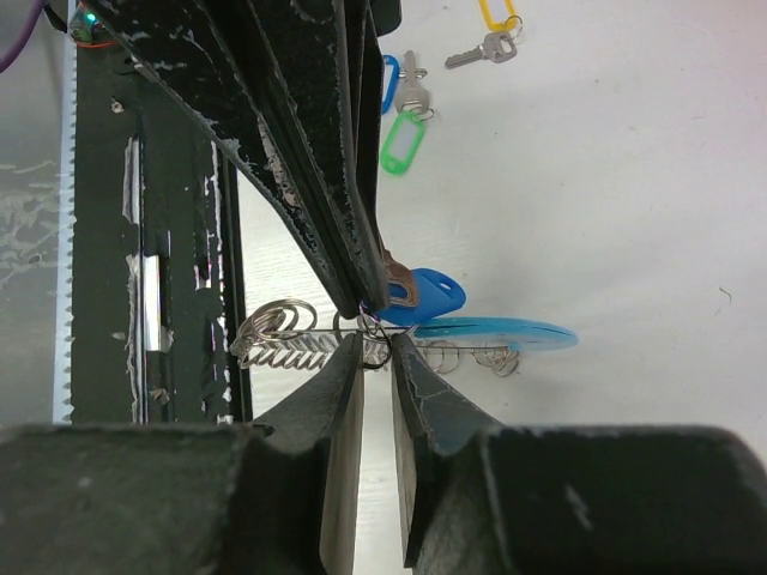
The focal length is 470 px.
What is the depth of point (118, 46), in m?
0.377
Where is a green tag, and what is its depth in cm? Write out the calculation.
Position in the image: (403, 140)
Edge pixels: (388, 135), (416, 149)
Span in the image = √((416 - 388)² + (149 - 135)²) = 31 px
True span ≈ 2.3 cm
Distance from the camera = focal length × true span / span in the image = 470 × 2.3 / 31 = 34.9 cm
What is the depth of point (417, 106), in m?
0.338
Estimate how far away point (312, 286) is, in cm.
31.8
